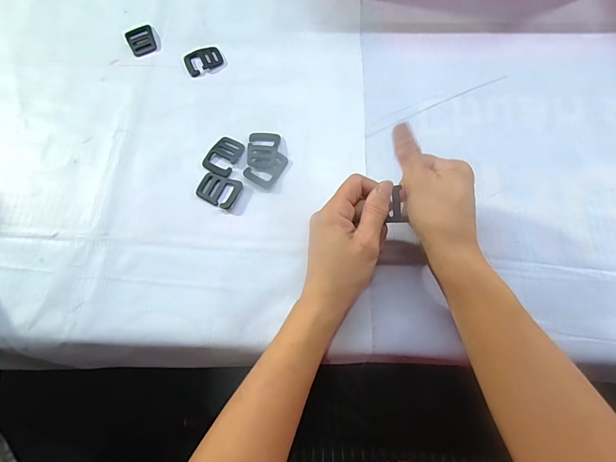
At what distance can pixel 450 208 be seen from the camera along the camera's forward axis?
11.07 inches

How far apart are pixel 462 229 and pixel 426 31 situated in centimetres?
28.2

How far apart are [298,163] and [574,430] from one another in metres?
0.309

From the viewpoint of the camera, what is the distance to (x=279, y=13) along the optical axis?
44.8cm

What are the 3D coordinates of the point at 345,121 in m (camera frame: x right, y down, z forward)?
(0.040, -0.119, 0.398)

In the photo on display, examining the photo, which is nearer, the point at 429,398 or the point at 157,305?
the point at 157,305

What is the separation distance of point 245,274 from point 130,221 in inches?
5.23

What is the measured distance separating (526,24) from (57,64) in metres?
0.563

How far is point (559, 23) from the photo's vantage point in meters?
0.434

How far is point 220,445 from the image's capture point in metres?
0.257

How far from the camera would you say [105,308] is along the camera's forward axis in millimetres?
344

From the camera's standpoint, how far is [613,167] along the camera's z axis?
36.8 cm

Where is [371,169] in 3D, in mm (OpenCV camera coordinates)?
(65, -64, 380)

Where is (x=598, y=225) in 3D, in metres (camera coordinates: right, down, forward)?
(0.275, -0.005, 0.347)

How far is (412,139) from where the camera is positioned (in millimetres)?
302

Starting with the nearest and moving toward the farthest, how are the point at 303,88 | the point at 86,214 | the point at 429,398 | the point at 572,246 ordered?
1. the point at 572,246
2. the point at 86,214
3. the point at 303,88
4. the point at 429,398

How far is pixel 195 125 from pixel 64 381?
15.01 inches

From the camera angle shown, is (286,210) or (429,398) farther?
(429,398)

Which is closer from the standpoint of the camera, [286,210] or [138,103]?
[286,210]

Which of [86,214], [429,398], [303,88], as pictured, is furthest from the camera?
[429,398]

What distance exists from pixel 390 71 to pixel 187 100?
23.3 cm

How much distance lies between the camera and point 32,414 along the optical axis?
0.464 m

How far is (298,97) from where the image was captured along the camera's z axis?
41.2 cm
